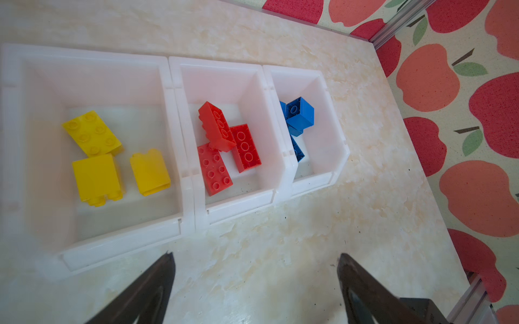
Would a robot be mistaken if it reported that the yellow brick located at column 148, row 165 appears left of the blue brick located at column 300, row 110 in the camera image?
A. yes
B. no
-> B.
If a vertical line through the gripper splits the frame and I delete the piece holding the blue brick located at column 300, row 110, is it the left or right piece that gets deleted?
A. right
B. left
-> A.
After a quarter turn clockwise of the image, which of the yellow brick located at column 148, row 165 or the blue brick located at column 300, row 110 lies closer to the left edge?
A. the yellow brick
B. the blue brick
-> A.
In pixel coordinates where y counts downward from the top row, which of the blue brick located at column 300, row 110 or the yellow brick located at column 148, row 165 has the smaller y value?
A. the blue brick
B. the yellow brick
-> A.
